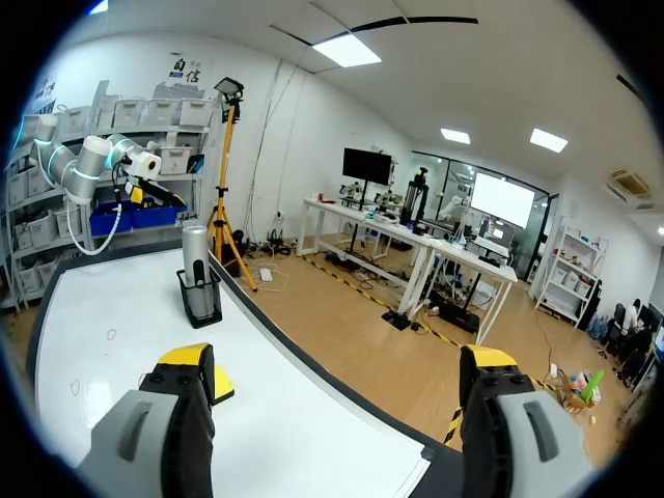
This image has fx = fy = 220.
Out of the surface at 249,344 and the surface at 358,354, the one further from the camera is the surface at 358,354.
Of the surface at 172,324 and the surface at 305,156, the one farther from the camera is the surface at 305,156.
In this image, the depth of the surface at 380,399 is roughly 3.5 ft.
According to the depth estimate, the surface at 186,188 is 5.9 ft from the camera.
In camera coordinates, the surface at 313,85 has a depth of 8.2 ft.
